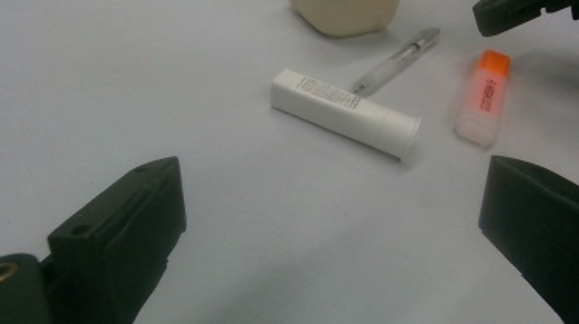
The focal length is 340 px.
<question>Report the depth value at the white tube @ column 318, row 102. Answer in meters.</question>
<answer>I'd say 0.194 meters.</answer>
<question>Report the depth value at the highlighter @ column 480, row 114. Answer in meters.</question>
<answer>I'd say 0.215 meters.</answer>
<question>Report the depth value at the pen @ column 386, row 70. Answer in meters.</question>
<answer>I'd say 0.261 meters.</answer>
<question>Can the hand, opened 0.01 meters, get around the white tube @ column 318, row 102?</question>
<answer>No.</answer>
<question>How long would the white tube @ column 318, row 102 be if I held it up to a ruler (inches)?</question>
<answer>I'd say 3.4 inches.</answer>
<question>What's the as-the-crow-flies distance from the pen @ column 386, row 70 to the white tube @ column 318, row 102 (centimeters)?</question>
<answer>Around 9.5 centimeters.</answer>
